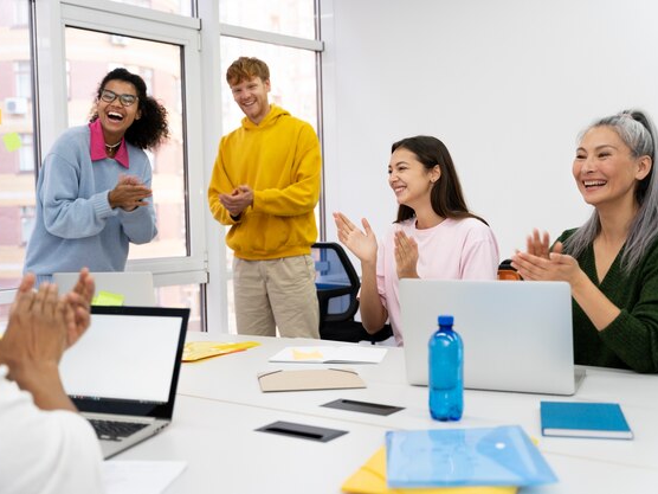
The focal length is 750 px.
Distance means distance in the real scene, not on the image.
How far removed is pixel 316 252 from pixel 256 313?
1.02 m

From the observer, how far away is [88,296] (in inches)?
51.1

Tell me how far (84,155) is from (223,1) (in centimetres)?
200

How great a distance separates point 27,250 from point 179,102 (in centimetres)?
173

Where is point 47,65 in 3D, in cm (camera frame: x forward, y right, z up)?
(376, -141, 91)

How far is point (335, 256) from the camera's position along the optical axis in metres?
4.18

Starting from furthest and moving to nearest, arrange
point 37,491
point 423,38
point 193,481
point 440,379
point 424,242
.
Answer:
point 423,38 > point 424,242 > point 440,379 > point 193,481 > point 37,491

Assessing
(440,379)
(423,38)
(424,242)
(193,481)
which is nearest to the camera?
(193,481)

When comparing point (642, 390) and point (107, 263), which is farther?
point (107, 263)

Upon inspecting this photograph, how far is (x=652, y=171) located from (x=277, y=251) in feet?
6.02

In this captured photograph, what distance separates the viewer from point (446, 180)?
2.80 meters

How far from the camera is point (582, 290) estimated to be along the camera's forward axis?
1.88m

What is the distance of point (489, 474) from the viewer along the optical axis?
1163mm

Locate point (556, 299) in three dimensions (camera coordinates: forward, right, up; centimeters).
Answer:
(169, 52, -12)

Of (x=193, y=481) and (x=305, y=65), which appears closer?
(x=193, y=481)

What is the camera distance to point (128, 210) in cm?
297

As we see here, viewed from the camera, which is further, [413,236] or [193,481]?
[413,236]

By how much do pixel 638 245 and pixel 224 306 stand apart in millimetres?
2929

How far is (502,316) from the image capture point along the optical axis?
68.7 inches

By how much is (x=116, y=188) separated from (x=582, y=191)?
5.55 ft

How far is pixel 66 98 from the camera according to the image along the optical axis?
12.6 feet

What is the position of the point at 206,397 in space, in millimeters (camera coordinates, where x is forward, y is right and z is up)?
(1857, -305, -374)

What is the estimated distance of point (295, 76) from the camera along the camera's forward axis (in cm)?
524
